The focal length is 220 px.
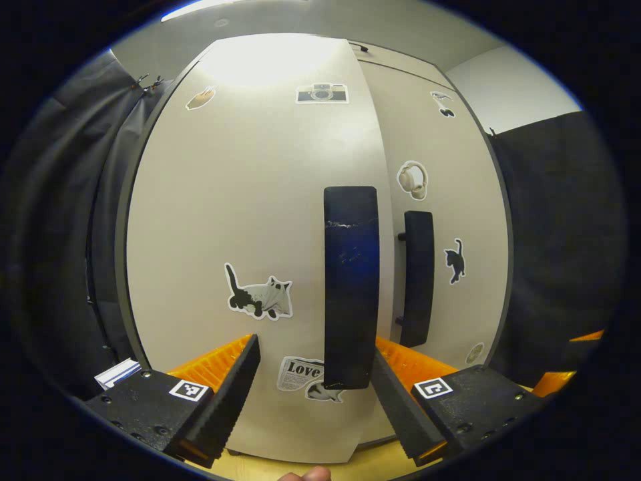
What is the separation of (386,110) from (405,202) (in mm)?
142

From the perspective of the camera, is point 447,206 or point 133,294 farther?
point 447,206

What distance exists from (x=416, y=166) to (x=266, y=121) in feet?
0.546

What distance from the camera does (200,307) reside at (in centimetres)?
14.0

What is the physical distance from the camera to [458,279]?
8.23 inches

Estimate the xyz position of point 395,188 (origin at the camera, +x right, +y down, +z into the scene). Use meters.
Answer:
(0.077, -0.060, 0.202)

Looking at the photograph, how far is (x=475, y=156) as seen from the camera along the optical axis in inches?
9.36

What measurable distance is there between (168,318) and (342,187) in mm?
183

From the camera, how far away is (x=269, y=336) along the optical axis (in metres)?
0.138

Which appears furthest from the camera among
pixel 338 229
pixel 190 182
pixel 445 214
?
pixel 445 214

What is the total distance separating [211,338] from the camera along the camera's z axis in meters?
0.137

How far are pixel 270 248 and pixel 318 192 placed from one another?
0.057m

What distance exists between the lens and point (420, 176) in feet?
0.690

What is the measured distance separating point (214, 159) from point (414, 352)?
0.723 ft

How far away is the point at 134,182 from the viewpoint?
14.8 cm

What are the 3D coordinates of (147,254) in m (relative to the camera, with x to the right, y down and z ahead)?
(-0.151, 0.014, 0.142)

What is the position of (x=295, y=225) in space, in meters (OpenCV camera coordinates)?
(-0.017, -0.012, 0.147)

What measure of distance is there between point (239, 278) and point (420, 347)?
0.207m

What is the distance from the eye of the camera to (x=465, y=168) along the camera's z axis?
0.229 meters

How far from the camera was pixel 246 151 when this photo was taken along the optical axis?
15.3 cm

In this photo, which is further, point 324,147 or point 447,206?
point 447,206

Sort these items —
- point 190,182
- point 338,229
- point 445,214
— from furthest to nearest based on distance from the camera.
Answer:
1. point 445,214
2. point 190,182
3. point 338,229

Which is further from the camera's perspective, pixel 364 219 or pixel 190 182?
pixel 190 182
